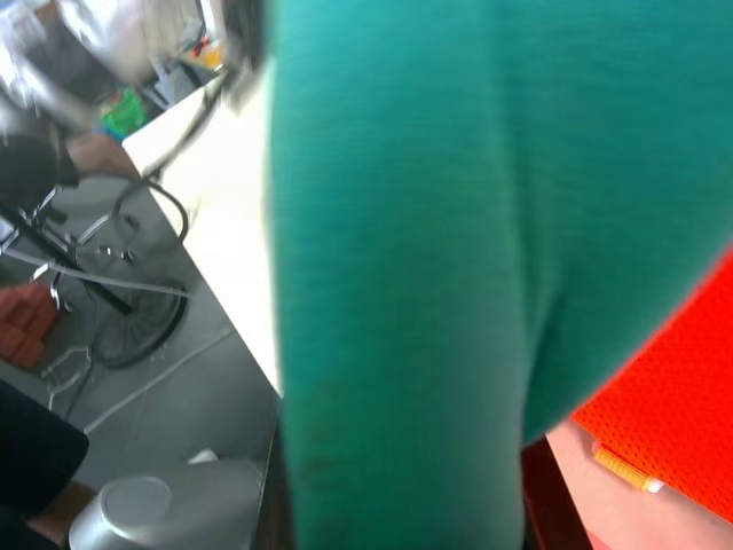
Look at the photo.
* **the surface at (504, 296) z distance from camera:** 6 centimeters
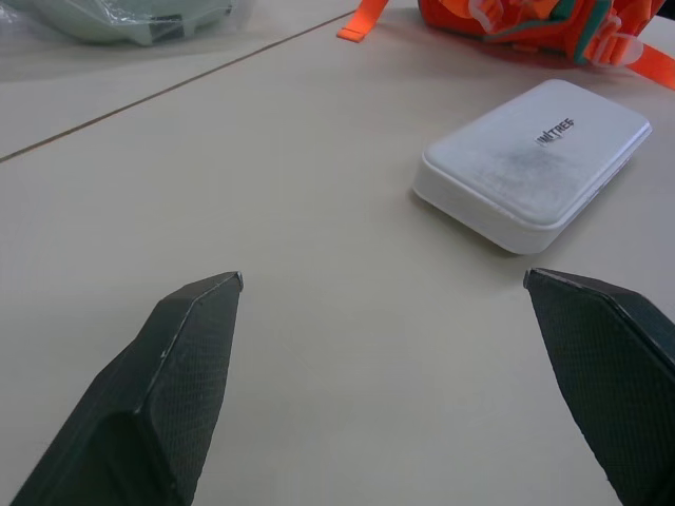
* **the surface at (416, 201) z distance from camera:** 24 centimeters
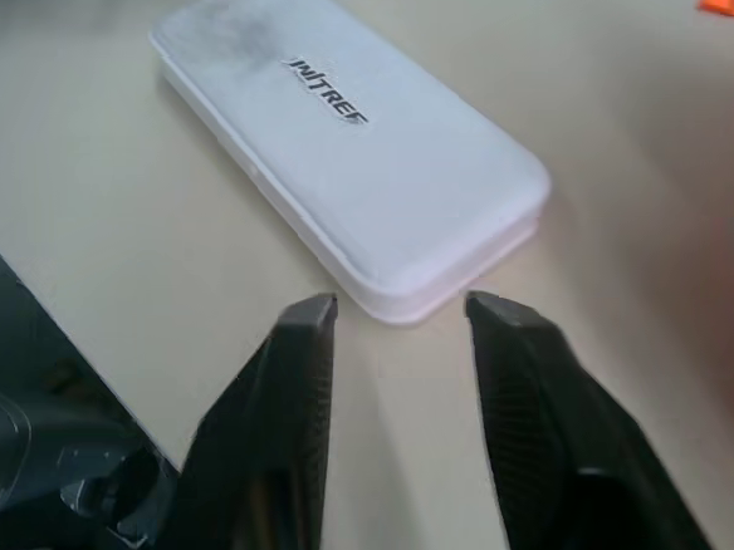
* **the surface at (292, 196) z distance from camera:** 17 centimeters
